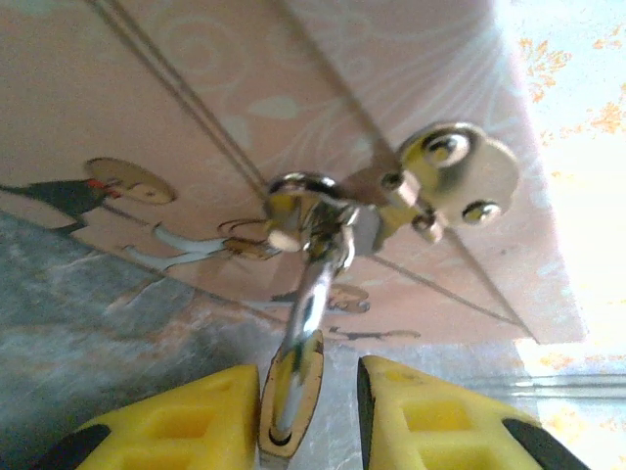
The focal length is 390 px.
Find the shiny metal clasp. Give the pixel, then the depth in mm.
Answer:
[455, 176], 50 mm

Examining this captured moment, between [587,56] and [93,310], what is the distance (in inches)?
15.30

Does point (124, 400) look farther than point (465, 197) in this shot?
Yes

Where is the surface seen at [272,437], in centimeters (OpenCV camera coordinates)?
(-0.7, 4.0, 7.6)

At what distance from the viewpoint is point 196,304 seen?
0.340ft

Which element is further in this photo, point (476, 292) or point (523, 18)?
point (523, 18)

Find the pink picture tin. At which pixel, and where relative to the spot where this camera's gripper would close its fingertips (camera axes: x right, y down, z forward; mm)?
(196, 88), offset (-13, -50, -53)

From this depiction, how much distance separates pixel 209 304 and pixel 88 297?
0.109 feet

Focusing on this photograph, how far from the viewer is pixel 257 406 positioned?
0.078 meters

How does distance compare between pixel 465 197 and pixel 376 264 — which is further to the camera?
pixel 376 264

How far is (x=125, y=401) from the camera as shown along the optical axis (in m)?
0.083

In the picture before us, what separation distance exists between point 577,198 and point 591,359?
349 millimetres

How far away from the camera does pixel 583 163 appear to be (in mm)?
374

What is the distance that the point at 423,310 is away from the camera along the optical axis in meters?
0.105

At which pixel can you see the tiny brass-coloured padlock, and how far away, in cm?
(290, 392), 6.6 cm

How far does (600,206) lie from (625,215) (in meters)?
0.031

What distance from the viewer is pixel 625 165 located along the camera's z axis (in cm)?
36.7

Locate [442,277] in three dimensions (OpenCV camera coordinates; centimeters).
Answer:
(2.9, 0.9, 8.2)

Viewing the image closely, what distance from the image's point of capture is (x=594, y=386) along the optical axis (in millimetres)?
622

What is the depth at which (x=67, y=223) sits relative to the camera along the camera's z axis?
7.4 cm
